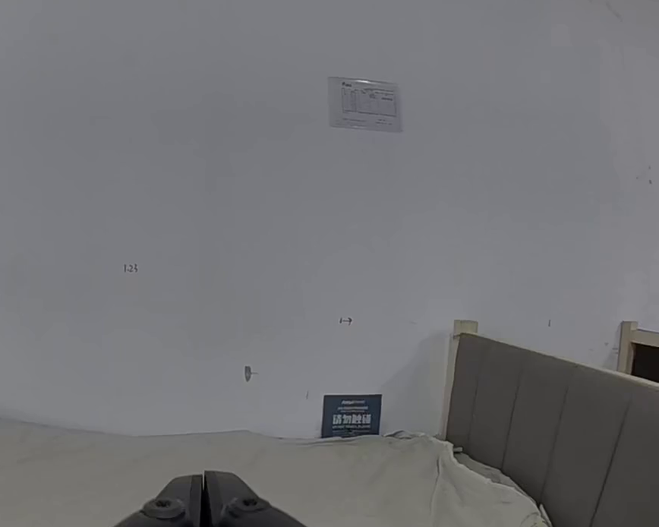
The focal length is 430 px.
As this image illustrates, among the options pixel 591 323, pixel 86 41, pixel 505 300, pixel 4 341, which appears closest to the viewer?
pixel 4 341

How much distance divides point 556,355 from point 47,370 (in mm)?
1649

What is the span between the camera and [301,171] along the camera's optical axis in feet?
3.96

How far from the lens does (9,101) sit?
39.78 inches

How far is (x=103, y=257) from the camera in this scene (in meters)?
1.07

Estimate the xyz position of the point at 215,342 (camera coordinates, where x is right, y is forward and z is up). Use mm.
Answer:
(-309, 1138, -216)

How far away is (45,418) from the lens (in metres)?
1.01

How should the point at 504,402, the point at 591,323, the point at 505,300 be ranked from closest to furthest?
the point at 504,402 → the point at 505,300 → the point at 591,323

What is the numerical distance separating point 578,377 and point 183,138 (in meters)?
1.11

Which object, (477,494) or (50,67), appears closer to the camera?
(477,494)

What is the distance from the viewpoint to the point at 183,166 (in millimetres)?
1132

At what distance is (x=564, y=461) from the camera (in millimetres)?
678

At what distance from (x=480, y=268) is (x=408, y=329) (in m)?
0.31

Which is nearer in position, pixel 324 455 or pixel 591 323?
pixel 324 455

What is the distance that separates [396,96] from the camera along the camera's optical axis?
4.208 ft

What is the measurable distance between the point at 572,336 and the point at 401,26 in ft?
3.88

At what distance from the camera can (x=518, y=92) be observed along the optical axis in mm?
1389

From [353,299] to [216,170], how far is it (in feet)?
1.73

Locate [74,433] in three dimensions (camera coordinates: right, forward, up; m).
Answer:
(-0.650, 0.927, -0.451)

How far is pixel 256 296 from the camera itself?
3.831 ft

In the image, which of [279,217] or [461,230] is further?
[461,230]

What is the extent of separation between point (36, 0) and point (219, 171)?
35.41 inches

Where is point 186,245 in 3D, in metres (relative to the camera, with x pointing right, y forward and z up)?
(-0.387, 1.129, 0.051)
